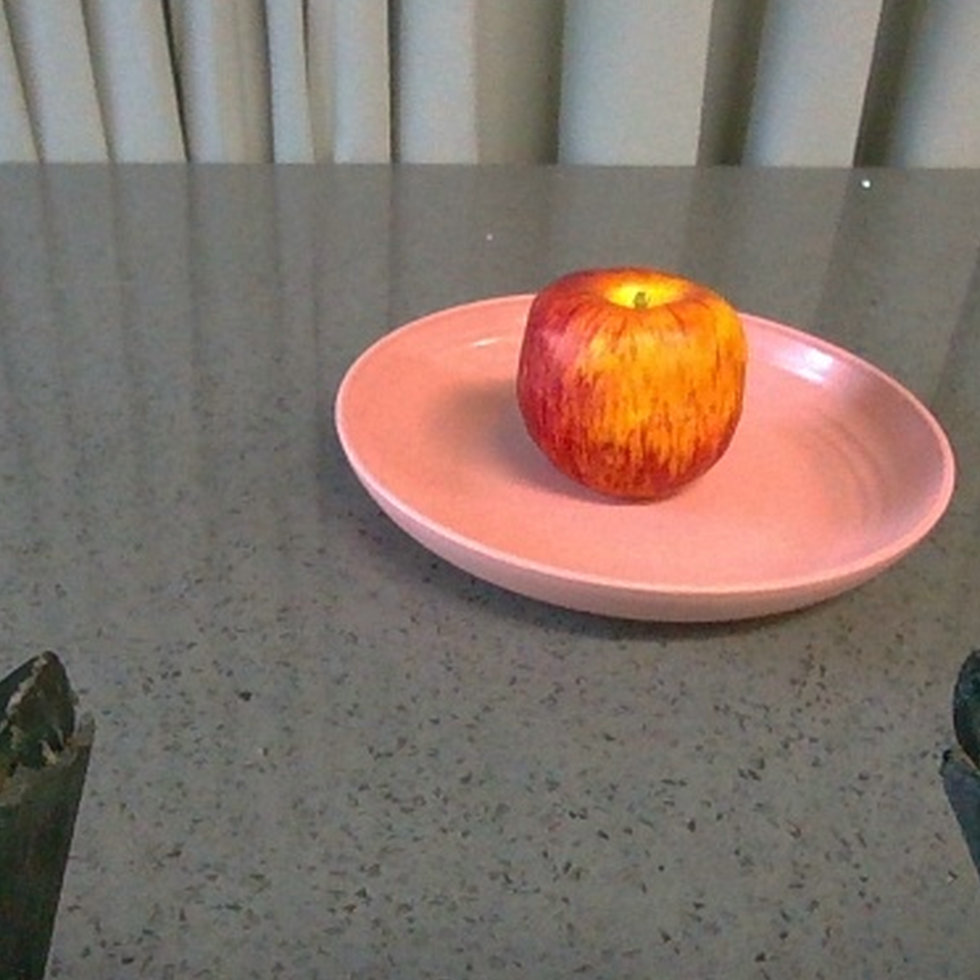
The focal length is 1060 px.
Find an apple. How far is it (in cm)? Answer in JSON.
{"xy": [630, 354], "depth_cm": 30.3}
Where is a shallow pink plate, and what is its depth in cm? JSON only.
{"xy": [836, 472], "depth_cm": 34.4}
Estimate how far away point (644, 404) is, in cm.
30.4
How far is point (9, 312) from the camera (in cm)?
48.9
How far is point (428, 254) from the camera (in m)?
0.564
